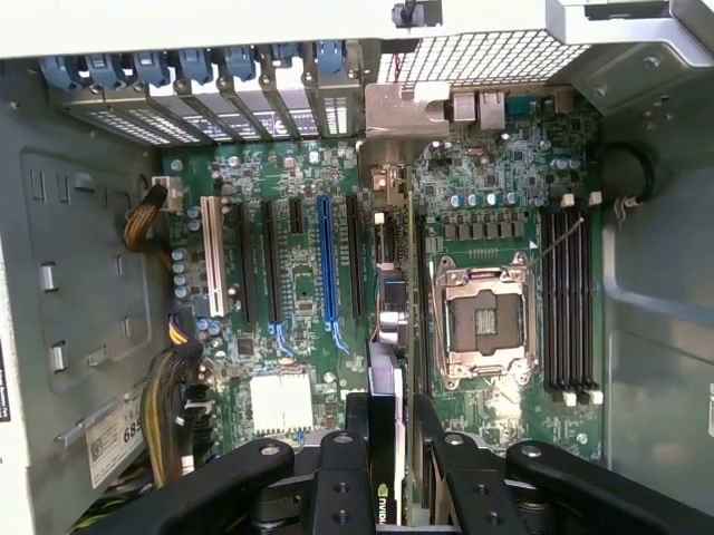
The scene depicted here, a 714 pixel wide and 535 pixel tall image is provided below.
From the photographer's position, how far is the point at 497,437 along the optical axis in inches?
13.42

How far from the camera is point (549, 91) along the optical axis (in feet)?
0.982

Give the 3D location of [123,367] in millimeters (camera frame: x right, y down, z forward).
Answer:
(-142, 57, 264)

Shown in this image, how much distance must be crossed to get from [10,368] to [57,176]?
0.093m

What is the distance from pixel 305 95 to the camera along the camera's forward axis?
223 mm

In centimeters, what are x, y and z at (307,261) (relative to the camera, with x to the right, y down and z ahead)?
(-3.7, -0.8, 32.4)

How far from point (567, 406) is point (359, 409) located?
0.267 meters

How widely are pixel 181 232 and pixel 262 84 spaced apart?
0.149 meters

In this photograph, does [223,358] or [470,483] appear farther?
[223,358]

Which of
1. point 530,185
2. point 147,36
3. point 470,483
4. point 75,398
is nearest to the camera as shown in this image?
point 470,483

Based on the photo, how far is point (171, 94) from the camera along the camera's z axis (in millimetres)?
210

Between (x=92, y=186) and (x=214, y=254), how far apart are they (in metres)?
0.091

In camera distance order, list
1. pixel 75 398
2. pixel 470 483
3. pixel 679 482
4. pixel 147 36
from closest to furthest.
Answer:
1. pixel 470 483
2. pixel 147 36
3. pixel 75 398
4. pixel 679 482

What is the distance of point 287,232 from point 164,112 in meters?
0.117

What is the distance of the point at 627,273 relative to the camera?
12.16 inches

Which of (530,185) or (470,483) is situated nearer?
(470,483)

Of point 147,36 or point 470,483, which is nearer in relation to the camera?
point 470,483

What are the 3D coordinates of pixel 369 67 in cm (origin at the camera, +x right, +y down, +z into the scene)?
(0.6, -9.9, 21.3)

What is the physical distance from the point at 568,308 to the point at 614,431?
0.100 m

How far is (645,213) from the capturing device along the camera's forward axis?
0.942 ft

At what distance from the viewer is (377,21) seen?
0.554ft

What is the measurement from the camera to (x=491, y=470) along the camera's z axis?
9.7 centimetres

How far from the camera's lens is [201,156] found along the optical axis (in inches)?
12.37
